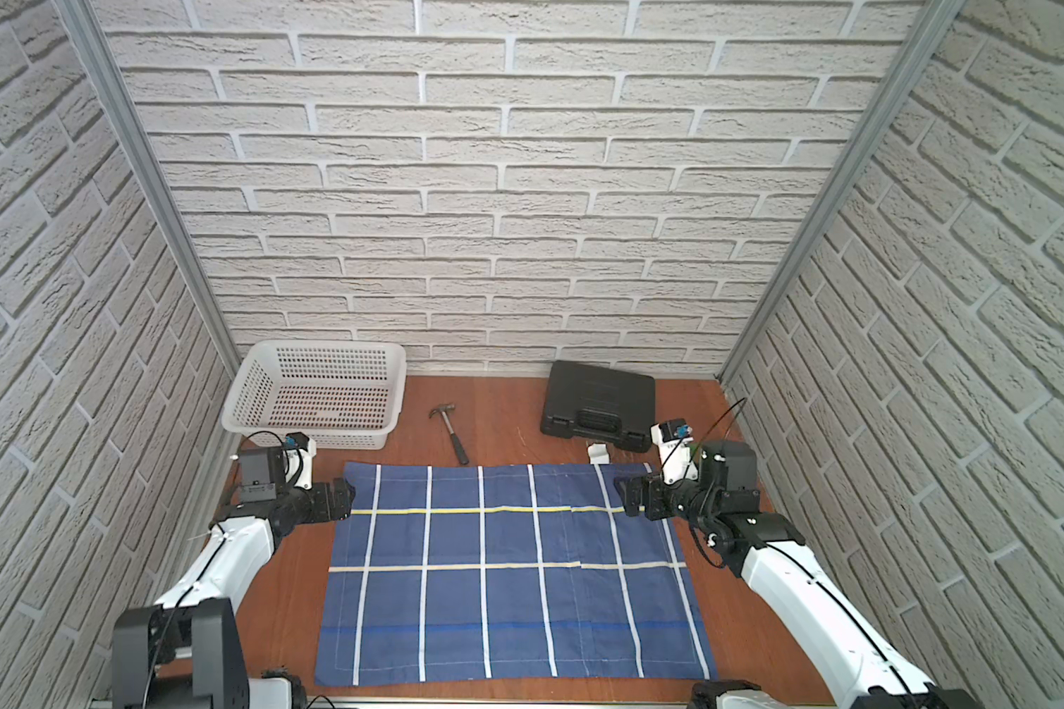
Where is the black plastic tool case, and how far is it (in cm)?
(586, 403), 112.2 cm
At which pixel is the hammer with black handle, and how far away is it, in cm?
(444, 409), 115.0 cm
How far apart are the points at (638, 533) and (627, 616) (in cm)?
15.6
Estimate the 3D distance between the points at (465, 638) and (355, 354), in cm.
65.2
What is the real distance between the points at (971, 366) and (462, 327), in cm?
84.2
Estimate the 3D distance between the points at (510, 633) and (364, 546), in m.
0.31
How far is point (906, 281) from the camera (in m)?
0.77
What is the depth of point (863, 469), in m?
0.84
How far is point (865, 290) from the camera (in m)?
0.85
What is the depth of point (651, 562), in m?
0.94
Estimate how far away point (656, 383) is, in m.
1.16
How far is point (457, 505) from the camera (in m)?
1.01
